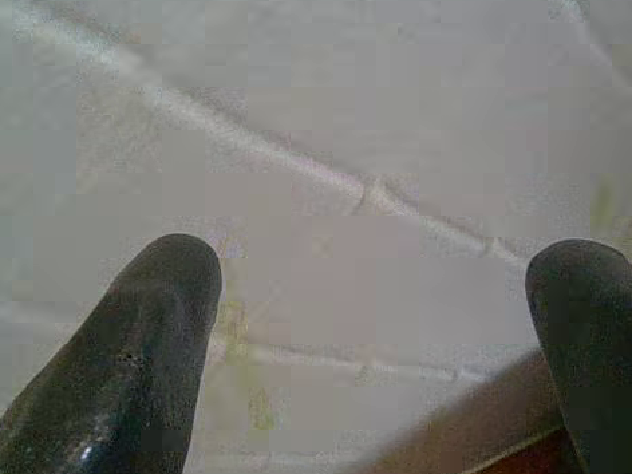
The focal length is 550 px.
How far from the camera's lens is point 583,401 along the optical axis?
0.082 metres

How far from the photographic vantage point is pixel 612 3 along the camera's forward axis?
0.685 feet

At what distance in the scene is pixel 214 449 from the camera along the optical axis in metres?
0.327

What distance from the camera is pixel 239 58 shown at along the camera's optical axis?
0.568 feet

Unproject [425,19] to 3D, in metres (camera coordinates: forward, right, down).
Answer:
(0.187, 0.038, -0.076)

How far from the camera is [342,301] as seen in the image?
0.898 feet

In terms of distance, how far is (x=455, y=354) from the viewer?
1.167 ft

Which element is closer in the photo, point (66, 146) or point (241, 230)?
point (66, 146)

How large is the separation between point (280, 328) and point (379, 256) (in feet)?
0.200

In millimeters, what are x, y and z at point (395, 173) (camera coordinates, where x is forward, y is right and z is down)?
(229, 34, -27)

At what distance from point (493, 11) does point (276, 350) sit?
18.5cm

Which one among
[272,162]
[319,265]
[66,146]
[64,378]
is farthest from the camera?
[319,265]

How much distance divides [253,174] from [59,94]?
7.0 centimetres

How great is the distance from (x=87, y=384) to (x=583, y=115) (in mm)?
249

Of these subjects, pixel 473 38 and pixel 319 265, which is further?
pixel 319 265

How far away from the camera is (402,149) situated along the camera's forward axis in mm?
222

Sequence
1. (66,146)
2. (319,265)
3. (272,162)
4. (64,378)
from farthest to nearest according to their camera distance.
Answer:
(319,265) > (272,162) > (66,146) > (64,378)

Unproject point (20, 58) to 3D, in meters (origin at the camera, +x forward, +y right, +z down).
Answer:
(0.152, -0.081, -0.049)

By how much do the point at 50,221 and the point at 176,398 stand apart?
0.137 meters

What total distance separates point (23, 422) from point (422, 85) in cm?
17.9

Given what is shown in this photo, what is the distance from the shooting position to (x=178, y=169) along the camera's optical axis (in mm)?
192

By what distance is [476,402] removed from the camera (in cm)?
43.0
